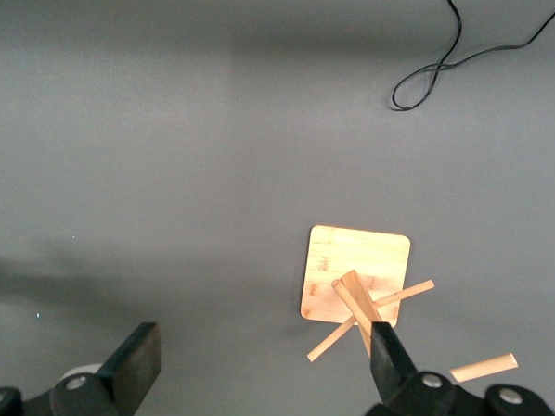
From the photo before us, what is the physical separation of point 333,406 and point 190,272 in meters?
0.343

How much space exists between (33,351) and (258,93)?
604 mm

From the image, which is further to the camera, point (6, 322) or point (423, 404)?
point (6, 322)

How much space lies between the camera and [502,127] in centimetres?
54.8

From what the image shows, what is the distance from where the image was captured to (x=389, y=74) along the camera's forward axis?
54.7 cm

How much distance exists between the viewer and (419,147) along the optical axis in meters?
0.559

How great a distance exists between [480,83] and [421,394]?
0.572 meters

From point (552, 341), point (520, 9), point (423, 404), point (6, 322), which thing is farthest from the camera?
point (6, 322)

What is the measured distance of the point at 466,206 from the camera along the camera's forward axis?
1.860 feet

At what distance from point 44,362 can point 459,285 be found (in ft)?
2.424

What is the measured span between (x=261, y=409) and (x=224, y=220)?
346mm

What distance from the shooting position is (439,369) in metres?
0.606

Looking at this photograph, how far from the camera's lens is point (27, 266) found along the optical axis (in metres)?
0.622

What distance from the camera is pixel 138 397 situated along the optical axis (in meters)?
0.131

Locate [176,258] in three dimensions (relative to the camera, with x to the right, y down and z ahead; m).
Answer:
(-0.169, 0.084, 0.605)

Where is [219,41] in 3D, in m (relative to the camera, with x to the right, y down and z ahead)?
(-0.090, -0.258, 0.554)

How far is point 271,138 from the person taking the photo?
0.569 metres

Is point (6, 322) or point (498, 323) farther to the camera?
point (6, 322)

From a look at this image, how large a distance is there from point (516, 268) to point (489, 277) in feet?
0.148

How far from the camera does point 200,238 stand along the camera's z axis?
1.962 feet

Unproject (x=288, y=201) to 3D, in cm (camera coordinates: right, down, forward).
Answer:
(1.7, -1.0, 58.1)

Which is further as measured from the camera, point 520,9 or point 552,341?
point 552,341

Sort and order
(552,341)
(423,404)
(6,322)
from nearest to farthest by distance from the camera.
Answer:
(423,404) < (552,341) < (6,322)
